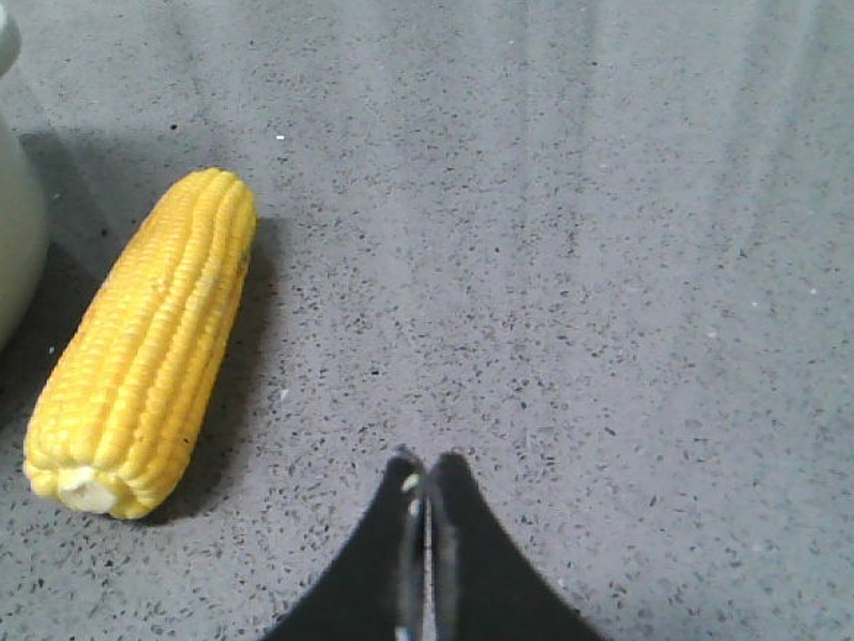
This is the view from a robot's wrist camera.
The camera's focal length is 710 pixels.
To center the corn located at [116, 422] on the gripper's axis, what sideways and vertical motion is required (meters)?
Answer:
Move the gripper 0.092 m to the left and 0.036 m down.
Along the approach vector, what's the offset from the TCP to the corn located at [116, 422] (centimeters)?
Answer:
Around 9.3 cm to go.
